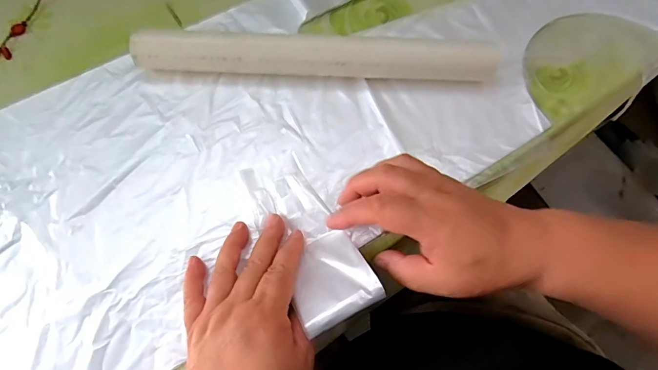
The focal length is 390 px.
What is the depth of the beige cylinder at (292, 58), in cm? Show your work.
Endpoints: (128, 48), (499, 61)
True size ≈ 36.9 cm
Apparent size = √((499 − 128)² + (61 − 48)²) = 371 px
Distance = focal length × true size ÷ apparent size = 390 × 36.9 ÷ 371 = 38.8 cm
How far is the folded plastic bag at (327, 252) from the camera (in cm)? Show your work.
Endpoints: (270, 160), (347, 318)
True size ≈ 15.0 cm
Apparent size = √((347 − 270)² + (318 − 160)²) = 176 px
Distance = focal length × true size ÷ apparent size = 390 × 15.0 ÷ 176 = 33.2 cm
